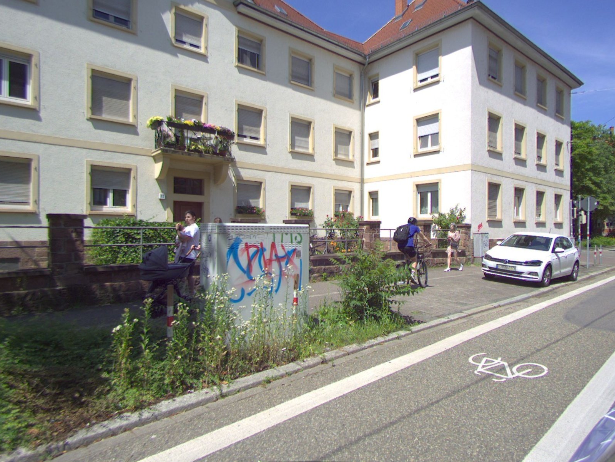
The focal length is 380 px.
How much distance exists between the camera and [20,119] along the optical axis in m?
11.2

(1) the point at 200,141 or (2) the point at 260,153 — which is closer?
(1) the point at 200,141

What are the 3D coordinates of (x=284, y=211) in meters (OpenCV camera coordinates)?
(-1.03, -0.83, 17.08)

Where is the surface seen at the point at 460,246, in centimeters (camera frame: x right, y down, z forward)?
(622, 60, 1553)

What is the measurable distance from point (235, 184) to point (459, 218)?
9.45 meters

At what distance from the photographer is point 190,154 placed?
13.4 metres

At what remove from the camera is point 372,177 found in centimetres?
1990

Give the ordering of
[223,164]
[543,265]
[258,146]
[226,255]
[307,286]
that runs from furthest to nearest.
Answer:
[258,146], [223,164], [543,265], [307,286], [226,255]

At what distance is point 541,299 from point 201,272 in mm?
7804

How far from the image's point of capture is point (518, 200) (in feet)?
63.7

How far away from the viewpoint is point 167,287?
20.4 ft

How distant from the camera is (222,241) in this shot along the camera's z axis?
454 centimetres

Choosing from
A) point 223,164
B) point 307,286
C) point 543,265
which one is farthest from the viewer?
point 223,164

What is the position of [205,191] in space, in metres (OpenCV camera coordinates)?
(-3.95, -1.45, 14.73)

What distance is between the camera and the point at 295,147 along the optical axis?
17.7 meters

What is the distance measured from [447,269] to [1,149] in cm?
1426

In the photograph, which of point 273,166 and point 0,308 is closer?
point 0,308

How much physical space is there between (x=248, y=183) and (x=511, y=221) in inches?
489

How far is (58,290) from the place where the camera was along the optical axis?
21.7 ft

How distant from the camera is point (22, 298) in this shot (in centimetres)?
633

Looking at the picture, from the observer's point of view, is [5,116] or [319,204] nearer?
[5,116]

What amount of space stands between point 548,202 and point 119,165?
69.6 ft

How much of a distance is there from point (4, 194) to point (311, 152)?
11580 mm
